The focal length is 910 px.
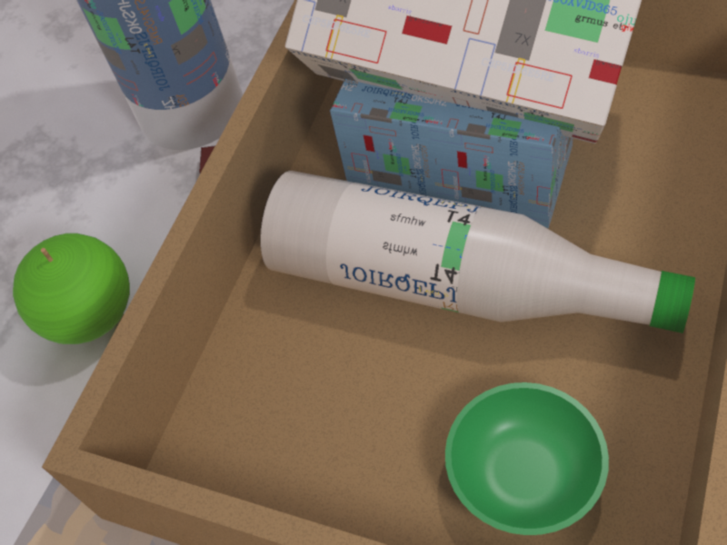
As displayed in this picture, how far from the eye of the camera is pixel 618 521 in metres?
0.447

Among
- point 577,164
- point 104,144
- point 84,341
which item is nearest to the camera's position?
point 84,341

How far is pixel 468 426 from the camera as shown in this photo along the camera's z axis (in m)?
0.467

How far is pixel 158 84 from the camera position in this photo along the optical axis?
0.575m

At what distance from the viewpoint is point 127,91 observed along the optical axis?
0.592m

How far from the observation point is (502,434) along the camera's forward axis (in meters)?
0.475

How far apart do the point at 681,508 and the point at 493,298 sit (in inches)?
5.42

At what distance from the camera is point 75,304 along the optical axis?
1.664 feet

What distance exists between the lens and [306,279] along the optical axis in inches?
21.67

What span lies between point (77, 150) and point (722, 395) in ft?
1.488

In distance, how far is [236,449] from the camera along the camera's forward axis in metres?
0.496

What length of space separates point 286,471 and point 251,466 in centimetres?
2.0

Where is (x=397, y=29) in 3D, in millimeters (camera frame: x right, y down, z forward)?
(17, -125, 468)

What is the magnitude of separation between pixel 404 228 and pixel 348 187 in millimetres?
46

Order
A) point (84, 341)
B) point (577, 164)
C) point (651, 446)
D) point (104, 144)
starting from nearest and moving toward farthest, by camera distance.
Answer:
point (651, 446) → point (84, 341) → point (577, 164) → point (104, 144)

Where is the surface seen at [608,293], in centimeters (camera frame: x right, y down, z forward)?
(12.6, 1.1, 47.0)

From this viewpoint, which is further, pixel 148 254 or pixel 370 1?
pixel 148 254

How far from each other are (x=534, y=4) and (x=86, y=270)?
0.919 feet

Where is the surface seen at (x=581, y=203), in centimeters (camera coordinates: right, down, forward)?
(13.2, -4.2, 55.4)

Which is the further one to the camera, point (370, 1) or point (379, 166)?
point (379, 166)

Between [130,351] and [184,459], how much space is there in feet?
0.253

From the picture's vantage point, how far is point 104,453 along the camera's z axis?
1.480ft

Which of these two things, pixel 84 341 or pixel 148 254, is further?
pixel 148 254
